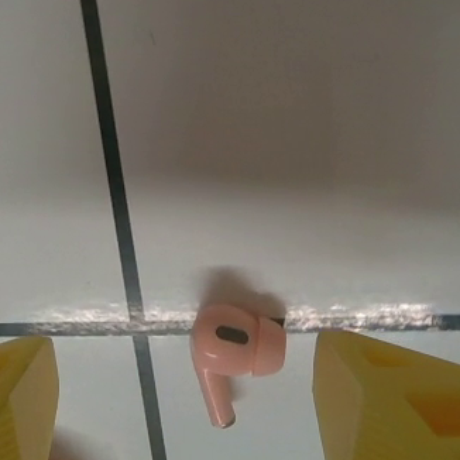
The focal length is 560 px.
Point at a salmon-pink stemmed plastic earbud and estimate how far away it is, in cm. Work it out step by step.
Position in the image: (236, 342)
Endpoints: (195, 366), (281, 366)
Size in pixels = 281 - 195 = 86 px
True size ≈ 2.0 cm
Distance = focal length · true size / size in pixels = 560 · 2.0 / 86 = 13.0 cm
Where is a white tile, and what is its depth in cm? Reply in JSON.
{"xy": [346, 51], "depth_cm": 11.5}
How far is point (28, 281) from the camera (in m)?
0.143
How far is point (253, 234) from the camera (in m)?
0.128
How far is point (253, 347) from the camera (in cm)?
12.6
